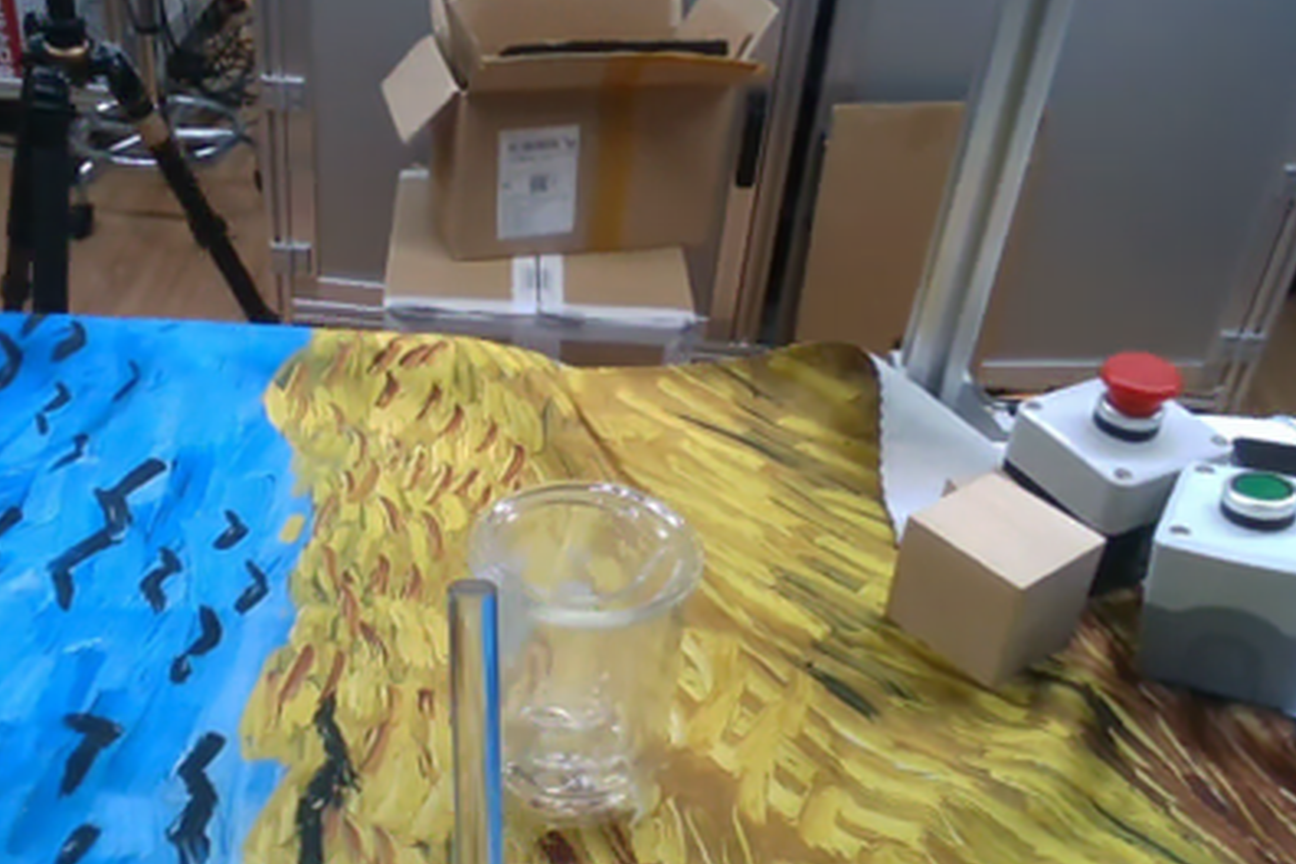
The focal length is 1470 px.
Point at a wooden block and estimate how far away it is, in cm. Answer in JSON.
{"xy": [999, 558], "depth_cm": 61.6}
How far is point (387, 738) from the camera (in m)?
0.60
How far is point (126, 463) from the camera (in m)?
0.74
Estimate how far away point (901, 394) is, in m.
0.76
